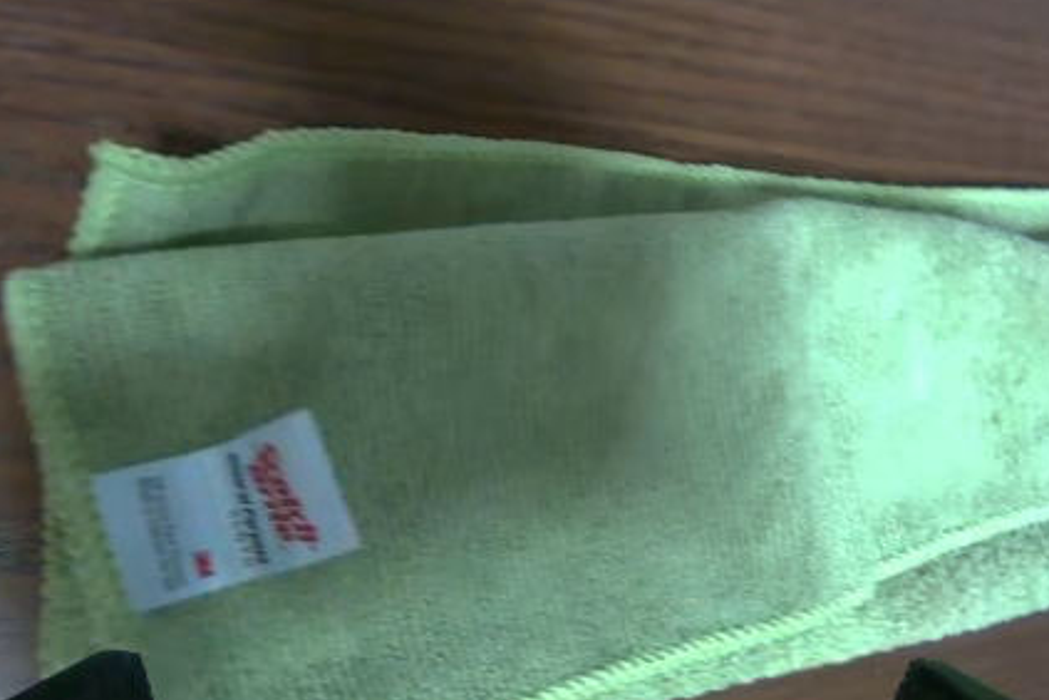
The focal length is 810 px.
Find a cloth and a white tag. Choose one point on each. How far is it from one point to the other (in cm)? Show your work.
Cloth: at (767, 423), depth ~ 16.1 cm
White tag: at (226, 517), depth ~ 11.8 cm
Difference in the image plane ~ 9.4 cm
Depth difference = 16.1 - 11.8 = 4.3 cm
Straight-line distance = sqrt(difference in the image plane**2 + depth difference**2) = sqrt(9.4**2 + 4.3**2) = 10.3 cm
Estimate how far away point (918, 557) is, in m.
0.180
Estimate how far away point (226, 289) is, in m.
0.124
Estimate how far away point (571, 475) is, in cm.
14.8
